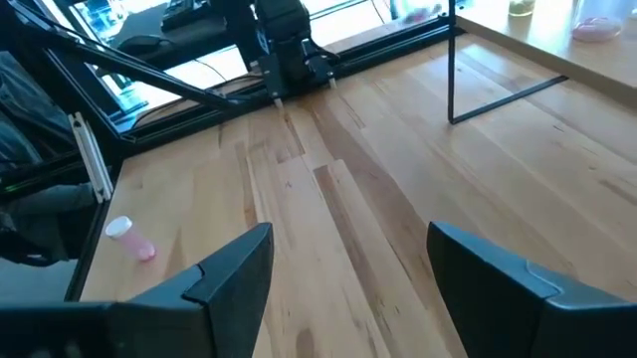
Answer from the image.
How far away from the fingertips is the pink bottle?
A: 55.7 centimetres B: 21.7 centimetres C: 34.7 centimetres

C

